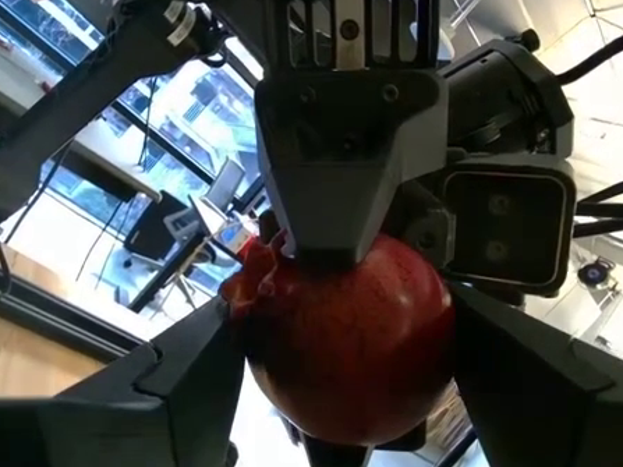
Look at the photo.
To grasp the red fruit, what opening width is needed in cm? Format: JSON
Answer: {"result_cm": 4.2}
